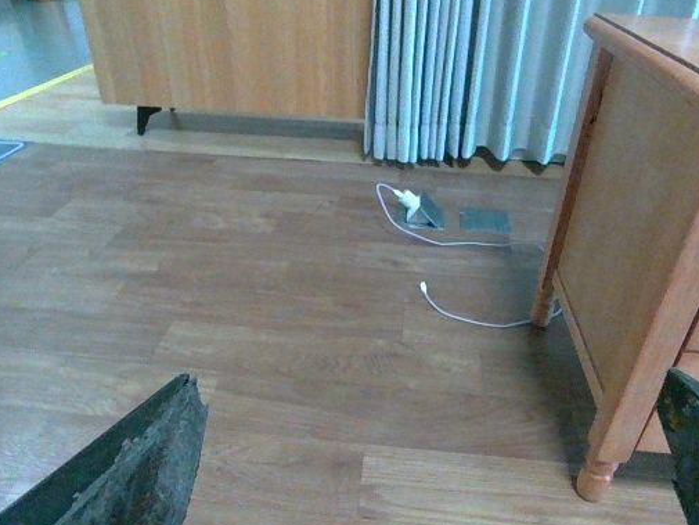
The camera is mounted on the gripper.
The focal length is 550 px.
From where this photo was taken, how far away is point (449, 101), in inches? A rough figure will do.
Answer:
59 inches
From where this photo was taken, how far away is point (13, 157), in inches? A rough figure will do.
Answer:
62 inches
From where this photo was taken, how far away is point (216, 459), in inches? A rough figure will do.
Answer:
29 inches
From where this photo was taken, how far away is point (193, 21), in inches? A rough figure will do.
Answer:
62 inches
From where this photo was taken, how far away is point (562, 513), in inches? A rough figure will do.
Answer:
26 inches
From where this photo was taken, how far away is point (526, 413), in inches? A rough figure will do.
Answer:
32 inches
